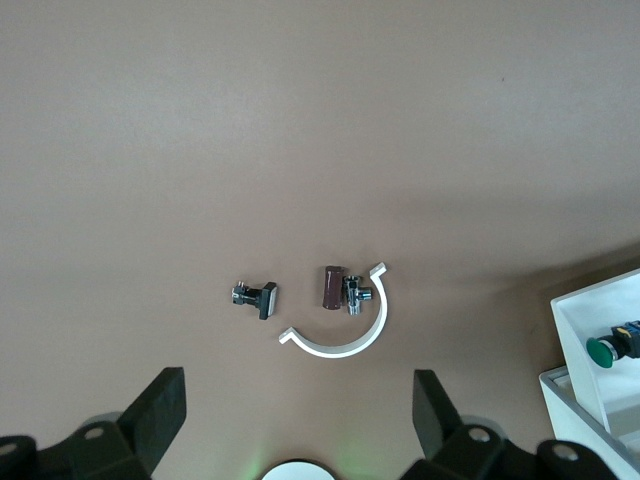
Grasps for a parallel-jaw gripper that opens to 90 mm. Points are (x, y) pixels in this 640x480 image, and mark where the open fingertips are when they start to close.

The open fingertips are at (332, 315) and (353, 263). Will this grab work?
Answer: Yes

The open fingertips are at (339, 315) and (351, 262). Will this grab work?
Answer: Yes

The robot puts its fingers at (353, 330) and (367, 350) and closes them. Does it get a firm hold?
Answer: Yes

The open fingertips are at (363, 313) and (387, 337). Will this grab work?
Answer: Yes

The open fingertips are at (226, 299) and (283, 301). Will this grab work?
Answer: Yes

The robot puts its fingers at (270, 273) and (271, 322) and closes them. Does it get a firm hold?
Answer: Yes

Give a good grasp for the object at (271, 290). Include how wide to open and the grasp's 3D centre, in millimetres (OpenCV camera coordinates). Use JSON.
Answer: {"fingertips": [[232, 284], [276, 310]], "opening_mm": 78, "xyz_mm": [-105, 81, 593]}

